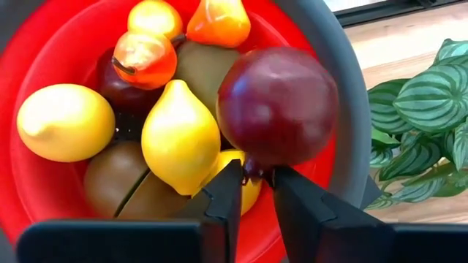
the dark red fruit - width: 4.4 cm
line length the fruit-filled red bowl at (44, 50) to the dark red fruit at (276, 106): 13.8 cm
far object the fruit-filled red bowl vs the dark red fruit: the fruit-filled red bowl
